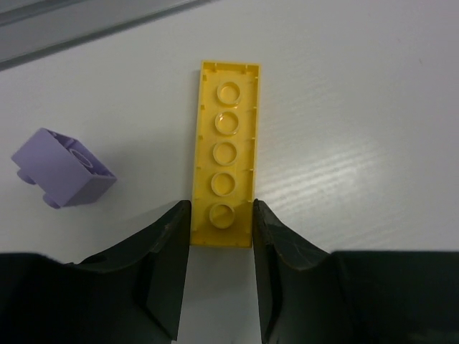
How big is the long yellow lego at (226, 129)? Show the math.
Real size ≈ 9.5 cm
Opposite edges: (220, 246), (230, 62)
Size in the image = √((230 − 220)² + (246 − 62)²) = 184 px
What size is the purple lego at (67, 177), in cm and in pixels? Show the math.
Real size ≈ 4.0 cm
Opposite edges: (29, 139), (92, 202)
Size in the image = √((92 − 29)² + (202 − 139)²) = 89 px
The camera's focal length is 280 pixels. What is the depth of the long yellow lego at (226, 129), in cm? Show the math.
Depth = focal length × real size ÷ size in the image = 280 × 9.5 ÷ 184 = 14.5 cm
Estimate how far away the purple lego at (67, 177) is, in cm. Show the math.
Depth = focal length × real size ÷ size in the image = 280 × 4.0 ÷ 89 = 12.6 cm
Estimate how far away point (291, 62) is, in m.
0.159
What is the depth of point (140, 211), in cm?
14.9
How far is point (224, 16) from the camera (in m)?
0.159
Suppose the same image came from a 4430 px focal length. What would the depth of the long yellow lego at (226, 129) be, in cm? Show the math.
Depth = focal length × real size ÷ size in the image = 4430 × 9.5 ÷ 184 = 228.7 cm
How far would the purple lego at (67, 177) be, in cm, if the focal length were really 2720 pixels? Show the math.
Depth = focal length × real size ÷ size in the image = 2720 × 4.0 ÷ 89 = 122.2 cm
